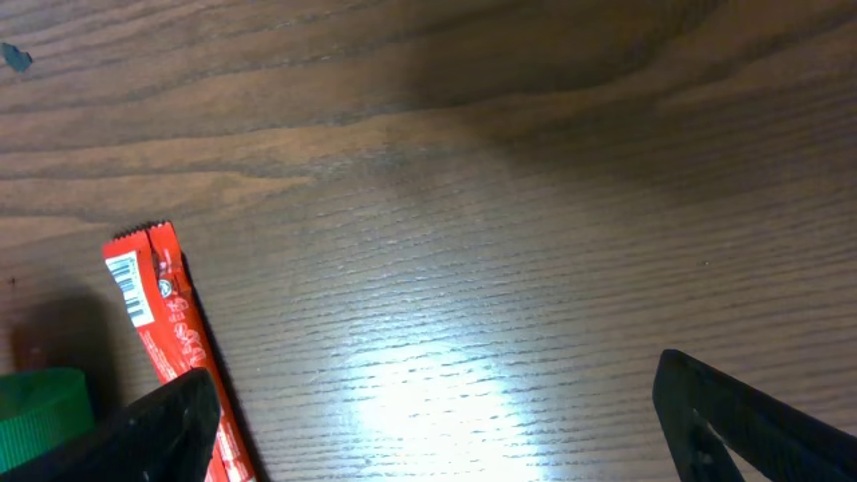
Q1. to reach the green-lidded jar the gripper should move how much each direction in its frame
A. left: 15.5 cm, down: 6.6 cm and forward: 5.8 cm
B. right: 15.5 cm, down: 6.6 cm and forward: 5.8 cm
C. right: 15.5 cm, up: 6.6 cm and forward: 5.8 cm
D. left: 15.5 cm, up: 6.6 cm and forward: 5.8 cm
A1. A. left: 15.5 cm, down: 6.6 cm and forward: 5.8 cm

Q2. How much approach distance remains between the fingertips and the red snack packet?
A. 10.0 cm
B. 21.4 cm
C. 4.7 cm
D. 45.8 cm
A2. A. 10.0 cm

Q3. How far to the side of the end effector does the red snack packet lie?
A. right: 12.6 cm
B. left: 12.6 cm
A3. B. left: 12.6 cm

